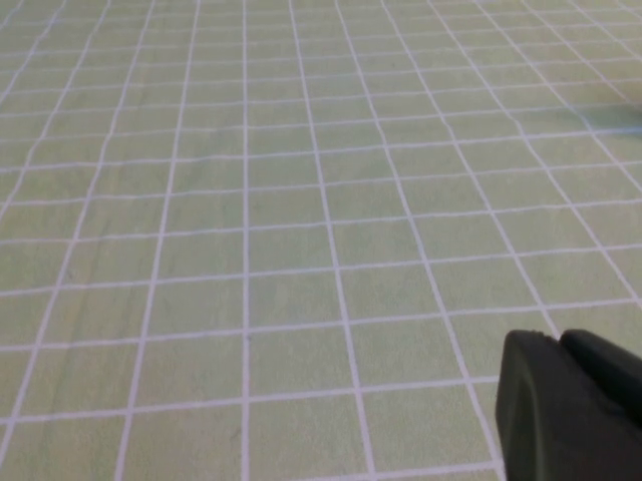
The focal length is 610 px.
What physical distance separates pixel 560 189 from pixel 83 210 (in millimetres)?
287

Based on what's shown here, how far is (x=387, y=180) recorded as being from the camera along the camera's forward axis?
1.263 ft

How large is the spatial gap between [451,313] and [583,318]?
0.06 meters

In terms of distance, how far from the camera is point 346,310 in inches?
11.72

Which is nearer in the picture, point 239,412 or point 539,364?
point 539,364

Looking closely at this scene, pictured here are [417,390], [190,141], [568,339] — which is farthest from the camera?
[190,141]

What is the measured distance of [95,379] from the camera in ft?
0.88

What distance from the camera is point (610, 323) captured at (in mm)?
289

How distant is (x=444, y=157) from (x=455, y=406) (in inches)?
7.80

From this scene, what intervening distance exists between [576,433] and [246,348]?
213 millimetres

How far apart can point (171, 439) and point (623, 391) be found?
0.637 ft

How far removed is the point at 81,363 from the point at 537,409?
23.6 centimetres

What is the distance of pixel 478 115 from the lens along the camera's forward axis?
17.62 inches

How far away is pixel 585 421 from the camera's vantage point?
8.1 centimetres

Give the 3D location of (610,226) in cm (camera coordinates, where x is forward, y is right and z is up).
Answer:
(34.4, 16.4, 1.5)

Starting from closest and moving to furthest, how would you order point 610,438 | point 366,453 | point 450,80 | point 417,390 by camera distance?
1. point 610,438
2. point 366,453
3. point 417,390
4. point 450,80

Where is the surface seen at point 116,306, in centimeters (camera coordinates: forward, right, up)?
(30.2, -9.9, -2.6)

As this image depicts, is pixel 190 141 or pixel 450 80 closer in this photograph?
pixel 190 141

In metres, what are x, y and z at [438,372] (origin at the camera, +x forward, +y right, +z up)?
(0.268, 0.053, -0.052)

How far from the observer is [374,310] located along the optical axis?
297 mm

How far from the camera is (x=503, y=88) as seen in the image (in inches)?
18.90

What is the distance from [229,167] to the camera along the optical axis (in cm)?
39.9

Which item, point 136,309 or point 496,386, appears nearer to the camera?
point 496,386
